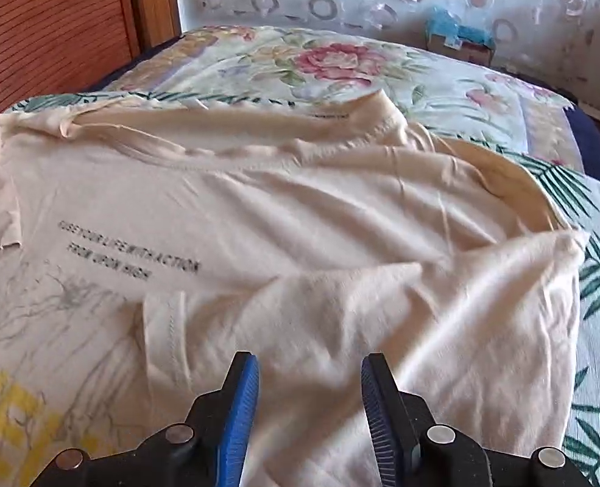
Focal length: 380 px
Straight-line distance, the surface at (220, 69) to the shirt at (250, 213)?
92.8 centimetres
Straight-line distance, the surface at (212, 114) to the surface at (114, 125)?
7.8 centimetres
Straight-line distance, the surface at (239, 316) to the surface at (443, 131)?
73.8 centimetres
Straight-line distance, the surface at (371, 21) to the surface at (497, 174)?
176.9 centimetres
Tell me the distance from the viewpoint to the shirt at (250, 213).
19.2 centimetres
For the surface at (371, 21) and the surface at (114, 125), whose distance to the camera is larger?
the surface at (371, 21)
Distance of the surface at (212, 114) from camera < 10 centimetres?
no
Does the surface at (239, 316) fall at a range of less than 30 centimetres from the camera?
yes
